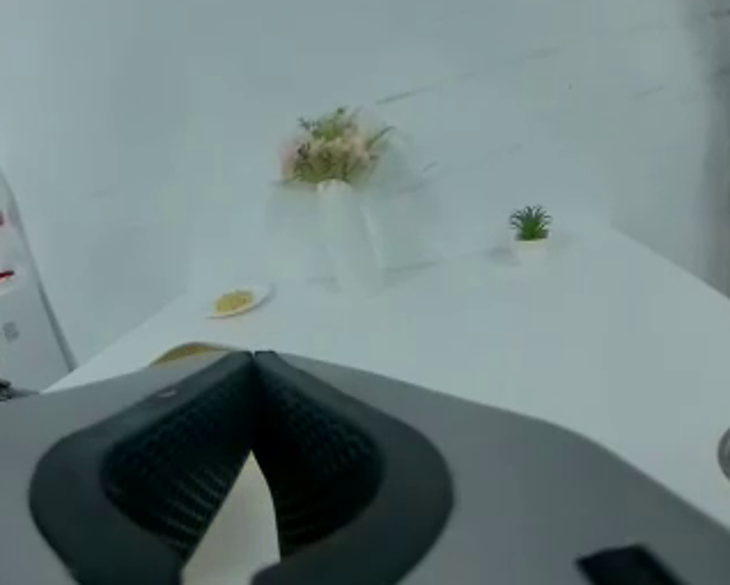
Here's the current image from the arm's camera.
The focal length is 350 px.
What's the depth of pixel (540, 14) in this frame, in millimetres? No need to be exact. Tell me briefly.
Close to 479 mm.

What's the depth of pixel (483, 8) in this frame, in millimetres? No need to be exact. Tell me briefly.
About 482 mm.

What's the depth to pixel (382, 354), in millimetres? No need to be exact. Tell me briefly.
That's 468 mm.

Compute the depth of pixel (251, 310) in camera coordinates. (Unit: millimetres) No need to be exact. Tell me briefly.
653 mm from the camera.

please estimate depth for pixel (159, 170)
(Unit: millimetres) No need to be exact. Tell me briefly.
Roughly 674 mm.

